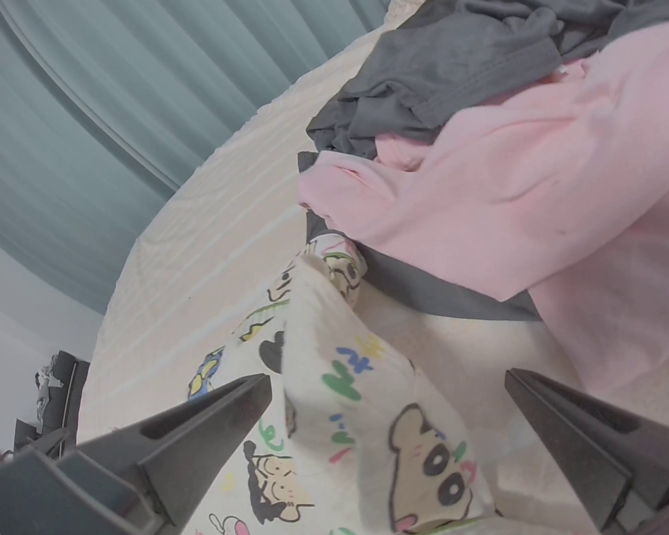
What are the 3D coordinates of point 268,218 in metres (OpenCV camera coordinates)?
(-0.075, -0.053, 0.289)

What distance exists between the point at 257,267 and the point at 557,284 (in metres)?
0.235

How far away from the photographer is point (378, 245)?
0.429 ft

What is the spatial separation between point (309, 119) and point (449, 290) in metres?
0.411

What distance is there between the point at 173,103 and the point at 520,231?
56.75 inches

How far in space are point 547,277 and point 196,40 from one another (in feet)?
4.576

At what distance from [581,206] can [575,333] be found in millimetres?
44

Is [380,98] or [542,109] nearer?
[542,109]

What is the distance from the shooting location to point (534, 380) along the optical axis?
65 mm

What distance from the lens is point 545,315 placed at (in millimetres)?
74

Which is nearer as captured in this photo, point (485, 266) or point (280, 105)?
point (485, 266)

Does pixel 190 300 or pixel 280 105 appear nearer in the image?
pixel 190 300

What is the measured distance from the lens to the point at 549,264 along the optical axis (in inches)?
2.68

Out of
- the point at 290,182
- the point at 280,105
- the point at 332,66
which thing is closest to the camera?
the point at 290,182

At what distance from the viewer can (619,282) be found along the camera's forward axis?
0.162 feet

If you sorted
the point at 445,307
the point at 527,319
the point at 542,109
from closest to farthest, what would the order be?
the point at 542,109
the point at 527,319
the point at 445,307

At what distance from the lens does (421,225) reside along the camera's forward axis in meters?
0.108

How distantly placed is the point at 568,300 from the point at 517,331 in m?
0.032

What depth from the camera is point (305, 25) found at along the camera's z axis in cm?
83.7

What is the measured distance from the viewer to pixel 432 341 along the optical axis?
0.384ft

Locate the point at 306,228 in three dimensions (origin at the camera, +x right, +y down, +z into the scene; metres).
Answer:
(-0.023, -0.032, 0.213)

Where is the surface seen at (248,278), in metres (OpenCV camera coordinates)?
(-0.083, 0.011, 0.250)

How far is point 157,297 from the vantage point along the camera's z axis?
0.435m
